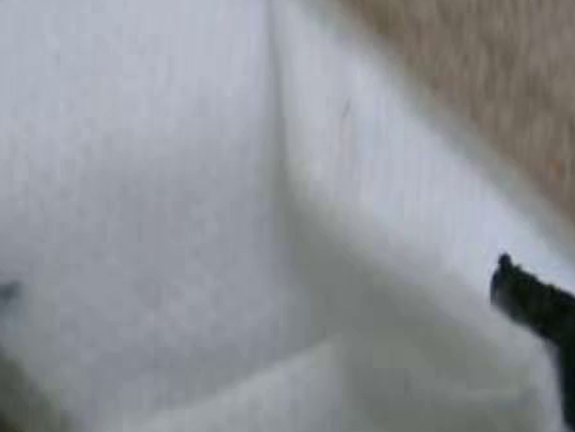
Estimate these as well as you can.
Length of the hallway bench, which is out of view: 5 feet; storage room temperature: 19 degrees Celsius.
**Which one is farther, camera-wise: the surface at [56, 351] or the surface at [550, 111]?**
surface at [550, 111]

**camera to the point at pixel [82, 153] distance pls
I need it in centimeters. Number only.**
11.4

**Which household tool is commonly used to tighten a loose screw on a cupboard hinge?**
A screwdriver

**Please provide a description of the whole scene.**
The blurry close-up is mostly filled by a white, fabric-like material with soft folds and shadows. A brown, textured surface appears in the upper right corner. A black object, probably part of the gripper, enters from the right edge, and a small dark shape is visible at the left edge.

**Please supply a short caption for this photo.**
Blurry close-up of folded white material

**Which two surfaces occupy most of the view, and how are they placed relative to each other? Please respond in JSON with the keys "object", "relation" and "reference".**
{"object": "white material", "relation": "next to", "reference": "brown textured surface"}

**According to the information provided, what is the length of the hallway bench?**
The hallway bench is 5 feet long.

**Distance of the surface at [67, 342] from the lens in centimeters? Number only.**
11.2

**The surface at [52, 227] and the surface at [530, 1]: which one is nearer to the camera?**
surface at [52, 227]

